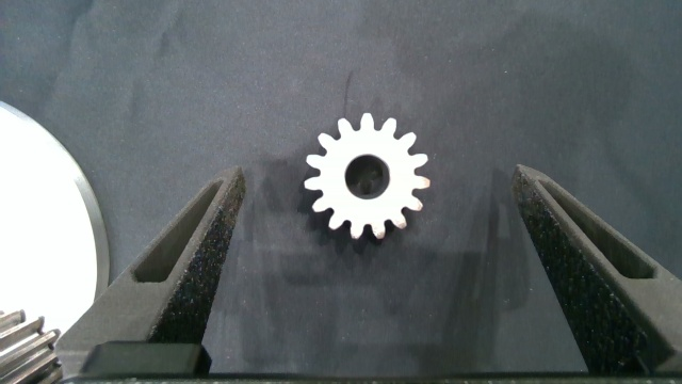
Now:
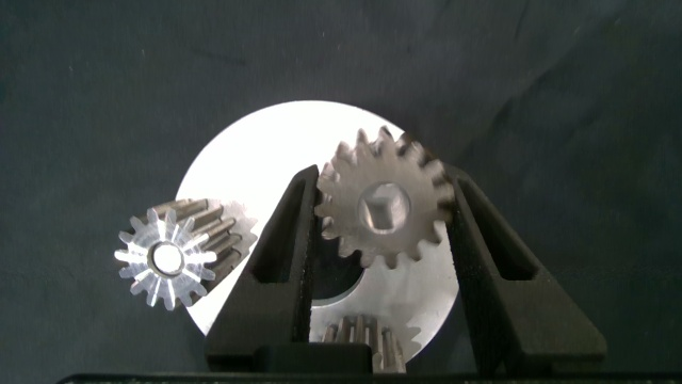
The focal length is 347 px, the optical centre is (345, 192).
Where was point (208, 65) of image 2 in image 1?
out of view
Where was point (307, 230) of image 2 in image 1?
on the gripper
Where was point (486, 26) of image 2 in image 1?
out of view
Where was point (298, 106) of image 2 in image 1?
out of view
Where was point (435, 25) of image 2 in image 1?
out of view
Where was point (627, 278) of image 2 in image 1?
[280, 171]
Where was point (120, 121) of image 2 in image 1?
out of view
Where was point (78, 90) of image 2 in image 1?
out of view
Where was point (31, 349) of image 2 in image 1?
out of view
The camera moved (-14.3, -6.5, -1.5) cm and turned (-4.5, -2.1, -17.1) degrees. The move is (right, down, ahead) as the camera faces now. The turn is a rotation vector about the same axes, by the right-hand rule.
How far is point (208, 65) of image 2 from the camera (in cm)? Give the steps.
Match in image 1: out of view, so can't triangulate
Depth ~ 15.4 cm
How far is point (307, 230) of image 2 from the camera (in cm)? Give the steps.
Match in image 1: it moves with the camera, so can't triangulate
Depth ~ 9.1 cm
